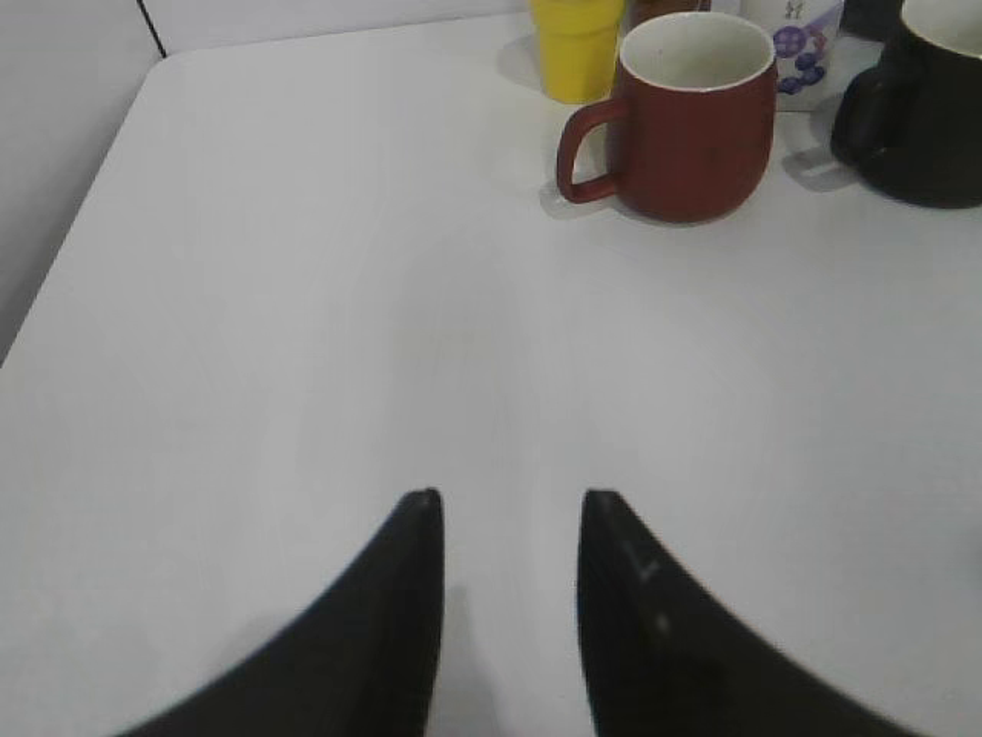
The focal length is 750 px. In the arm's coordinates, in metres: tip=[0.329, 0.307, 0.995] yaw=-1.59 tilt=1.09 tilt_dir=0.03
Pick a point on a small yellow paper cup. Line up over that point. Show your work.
Small yellow paper cup: at (579, 43)
Going straight down, the gripper lands: below the image
Error right in the image ≈ 0.039 m
Error up in the image ≈ 0.402 m
Image right, in the arm's axes = (cos(yaw), sin(yaw)) = (cos(-1.59), sin(-1.59)) = (-0.019, -1.000)
Image up, in the arm's axes = (-sin(yaw), cos(yaw)) = (1.000, -0.019)
Move = error right × image right + error up × image up = 0.039 × (-0.019, -1.000) + 0.402 × (1.000, -0.019) = (0.401, -0.047) m
Target = tip + move = (0.329, 0.307) + (0.401, -0.047) = (0.730, 0.260) m
Distance to move = √(0.401² + (-0.047)²) = 0.404 m
Lined up already (within 0.02 m)? 0.404 ≥ 0.02, so no
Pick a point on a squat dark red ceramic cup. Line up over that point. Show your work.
Squat dark red ceramic cup: at (689, 115)
Going straight down, the gripper lands: below the image
Error right in the image ≈ 0.083 m
Error up in the image ≈ 0.271 m
Image right, in the arm's axes = (cos(yaw), sin(yaw)) = (cos(-1.59), sin(-1.59)) = (-0.019, -1.000)
Image up, in the arm's axes = (-sin(yaw), cos(yaw)) = (1.000, -0.019)
Move = error right × image right + error up × image up = 0.083 × (-0.019, -1.000) + 0.271 × (1.000, -0.019) = (0.269, -0.088) m
Target = tip + move = (0.329, 0.307) + (0.269, -0.088) = (0.598, 0.219) m
Distance to move = √(0.269² + (-0.088)²) = 0.283 m
Lined up already (within 0.02 m)? 0.283 ≥ 0.02, so no
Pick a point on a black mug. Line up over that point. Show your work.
Black mug: at (921, 108)
Going straight down, the gripper lands: below the image
Error right in the image ≈ 0.200 m
Error up in the image ≈ 0.285 m
Image right, in the arm's axes = (cos(yaw), sin(yaw)) = (cos(-1.59), sin(-1.59)) = (-0.019, -1.000)
Image up, in the arm's axes = (-sin(yaw), cos(yaw)) = (1.000, -0.019)
Move = error right × image right + error up × image up = 0.200 × (-0.019, -1.000) + 0.285 × (1.000, -0.019) = (0.281, -0.205) m
Target = tip + move = (0.329, 0.307) + (0.281, -0.205) = (0.610, 0.102) m
Distance to move = √(0.281² + (-0.205)²) = 0.348 m
Lined up already (within 0.02 m)? 0.348 ≥ 0.02, so no
